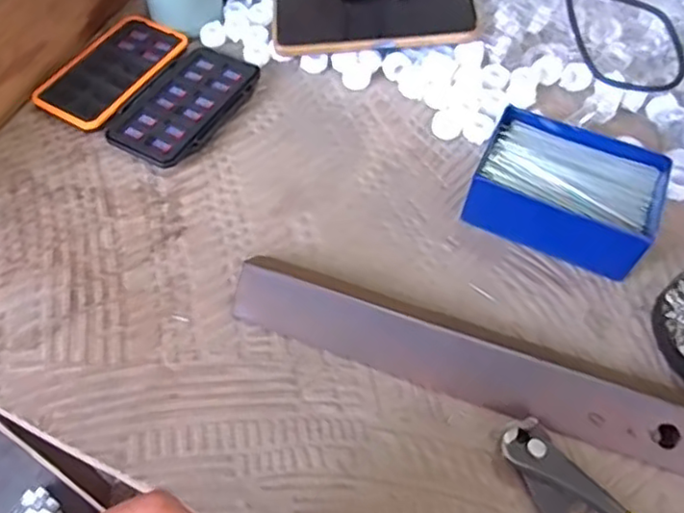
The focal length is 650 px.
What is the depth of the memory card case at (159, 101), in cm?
53.1
